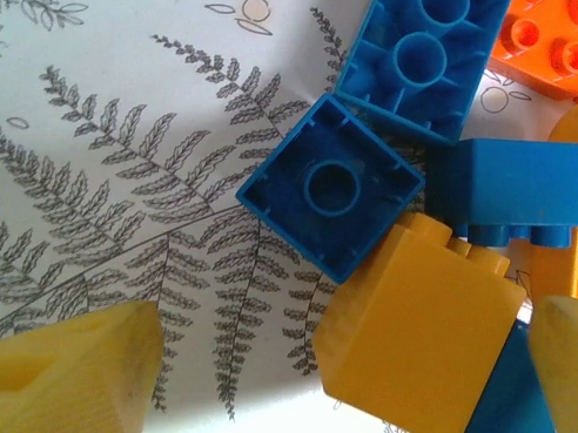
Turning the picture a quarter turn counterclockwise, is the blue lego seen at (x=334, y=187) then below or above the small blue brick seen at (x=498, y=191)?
Below.
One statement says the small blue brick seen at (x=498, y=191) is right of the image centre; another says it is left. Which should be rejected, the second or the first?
The second.
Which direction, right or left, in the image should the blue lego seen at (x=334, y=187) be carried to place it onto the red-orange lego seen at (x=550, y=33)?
Right.
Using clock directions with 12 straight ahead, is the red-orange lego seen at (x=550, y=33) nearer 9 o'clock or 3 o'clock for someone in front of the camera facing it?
9 o'clock.
